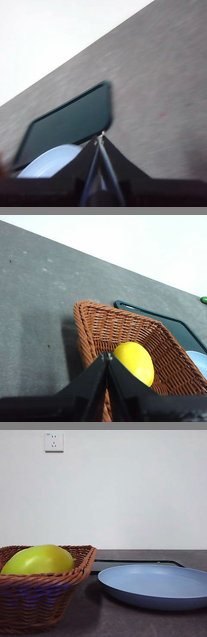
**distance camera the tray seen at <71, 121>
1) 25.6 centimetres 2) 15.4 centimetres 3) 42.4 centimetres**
3

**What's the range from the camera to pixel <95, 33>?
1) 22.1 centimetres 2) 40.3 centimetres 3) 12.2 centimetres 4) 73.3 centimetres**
4

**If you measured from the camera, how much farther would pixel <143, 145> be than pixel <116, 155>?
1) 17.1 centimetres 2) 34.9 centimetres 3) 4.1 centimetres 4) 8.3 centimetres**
1

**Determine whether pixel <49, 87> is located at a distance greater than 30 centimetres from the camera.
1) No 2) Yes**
2

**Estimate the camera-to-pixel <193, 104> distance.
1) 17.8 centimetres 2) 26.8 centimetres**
2

